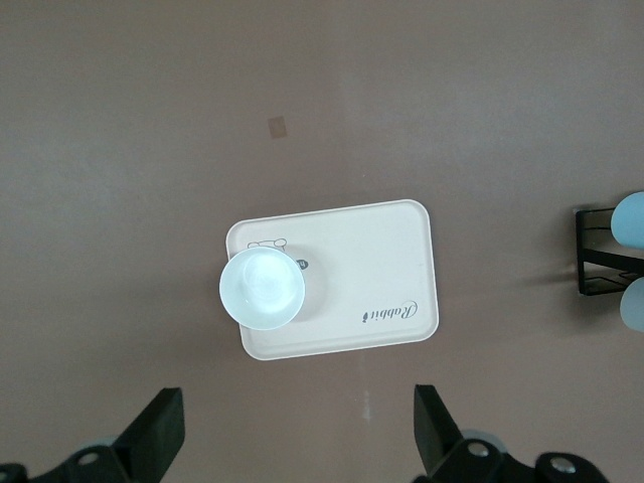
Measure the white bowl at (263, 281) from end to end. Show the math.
Physical span ~ 11.8 cm
Edges: (219, 288), (304, 288)
Span in the image = 304 - 219 = 85 px
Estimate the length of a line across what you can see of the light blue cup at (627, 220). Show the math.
Physical span ~ 6.4 cm
Edges: (627, 196), (627, 246)
Span in the image = 246 - 196 = 50 px
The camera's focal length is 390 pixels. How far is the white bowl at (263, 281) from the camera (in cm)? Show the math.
Distance from the camera = focal length * physical span / span in the image = 390 * 11.8 / 85 = 54.1 cm
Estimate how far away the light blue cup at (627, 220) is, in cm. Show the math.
Distance from the camera = focal length * physical span / span in the image = 390 * 6.4 / 50 = 49.9 cm
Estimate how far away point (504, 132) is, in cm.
57.1
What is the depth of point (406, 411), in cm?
62.3
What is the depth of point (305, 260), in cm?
59.3
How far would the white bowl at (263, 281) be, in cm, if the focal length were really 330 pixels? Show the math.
Distance from the camera = focal length * physical span / span in the image = 330 * 11.8 / 85 = 45.8 cm
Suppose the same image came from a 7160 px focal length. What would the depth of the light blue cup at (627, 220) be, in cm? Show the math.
Distance from the camera = focal length * physical span / span in the image = 7160 * 6.4 / 50 = 916.5 cm
